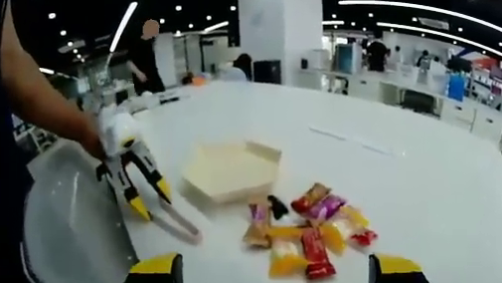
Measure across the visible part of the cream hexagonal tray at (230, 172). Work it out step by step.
True span ≈ 20.1 cm
Edge pixels: (183, 176), (277, 168)
Span in pixels = √((277 − 183)² + (176 − 168)²) = 94 px
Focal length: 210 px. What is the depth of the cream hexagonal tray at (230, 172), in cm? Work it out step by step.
Depth = focal length × true span ÷ span in pixels = 210 × 20.1 ÷ 94 = 44.9 cm
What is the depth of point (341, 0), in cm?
394.4
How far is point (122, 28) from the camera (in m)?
3.35
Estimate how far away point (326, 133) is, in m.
0.64
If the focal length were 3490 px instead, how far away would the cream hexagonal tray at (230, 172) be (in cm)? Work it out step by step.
Depth = focal length × true span ÷ span in pixels = 3490 × 20.1 ÷ 94 = 746.3 cm
